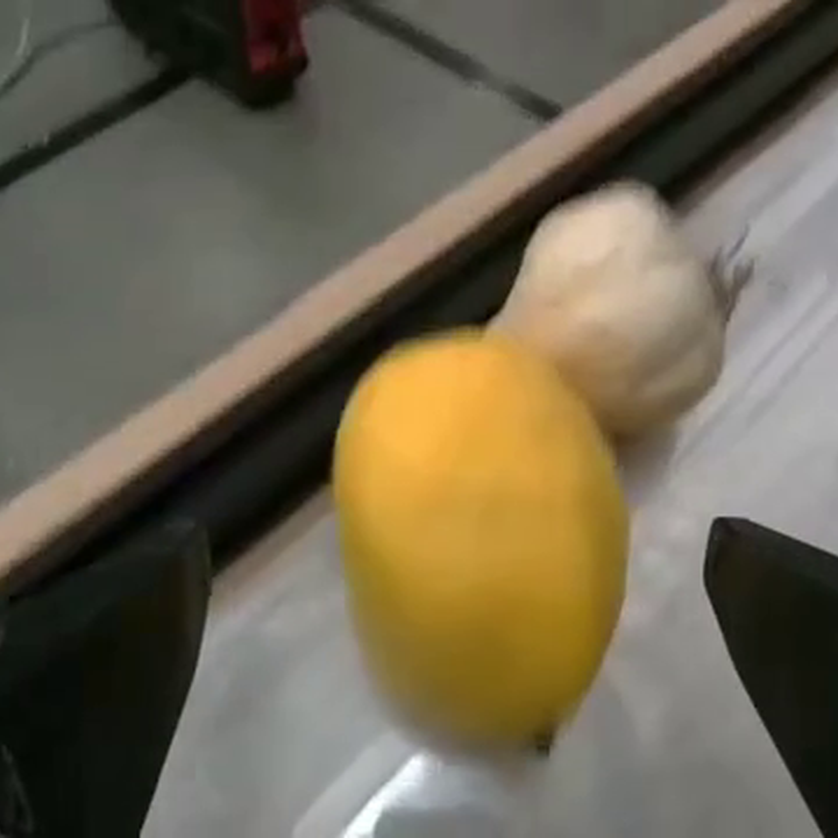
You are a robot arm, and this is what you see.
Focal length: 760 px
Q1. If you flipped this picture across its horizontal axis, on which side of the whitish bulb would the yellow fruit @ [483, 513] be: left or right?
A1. left

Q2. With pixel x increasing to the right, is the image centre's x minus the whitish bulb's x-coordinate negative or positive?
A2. negative

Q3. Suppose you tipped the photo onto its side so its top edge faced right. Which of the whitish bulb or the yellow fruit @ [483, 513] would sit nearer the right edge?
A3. the whitish bulb

